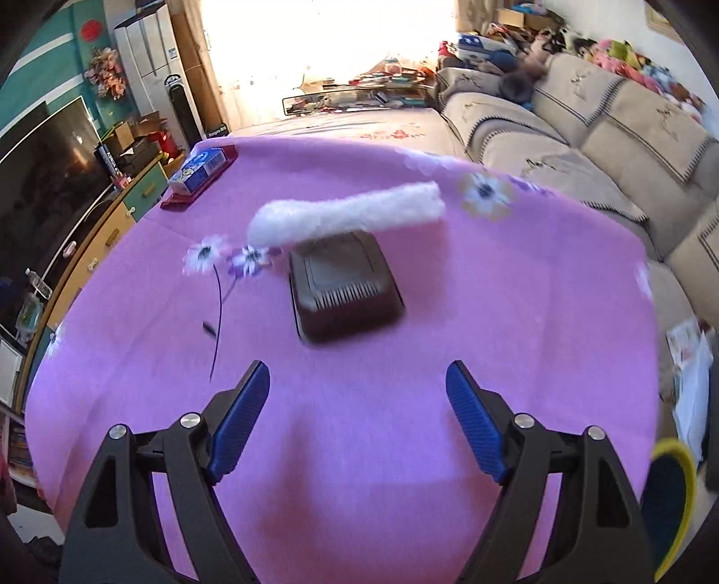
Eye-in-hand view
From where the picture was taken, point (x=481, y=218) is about 20.5 cm away.
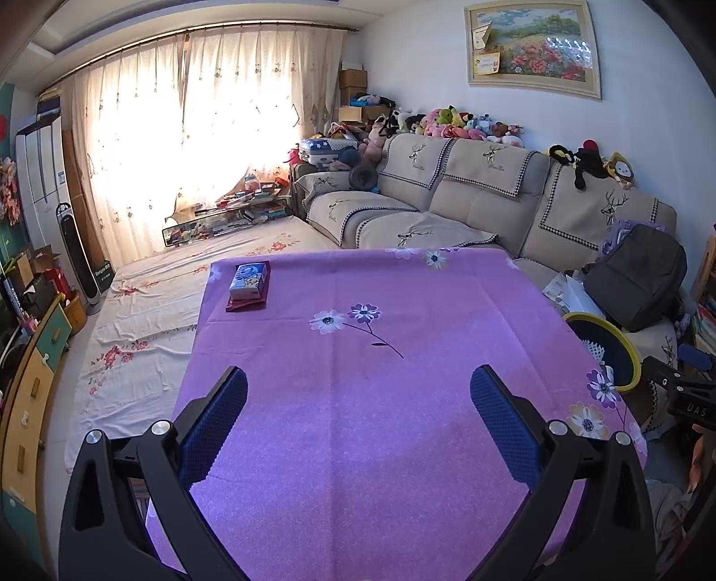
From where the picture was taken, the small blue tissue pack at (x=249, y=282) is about 43.1 cm away.
